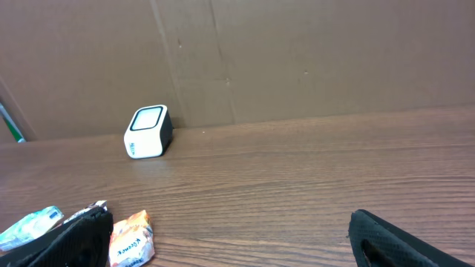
- Test item: indicate whether the packet near (x=130, y=245) is located left or right of the gripper. Format: JSON
- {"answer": "left"}
- My hand camera: how far up or down to the packet near (x=130, y=245) from my aim in centimeters? Round it. Format: JSON Positive means down.
- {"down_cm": 18}
- At what distance from the camera does the packet near (x=130, y=245) appear in centimeters? Round it. Format: JSON
- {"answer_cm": 30}
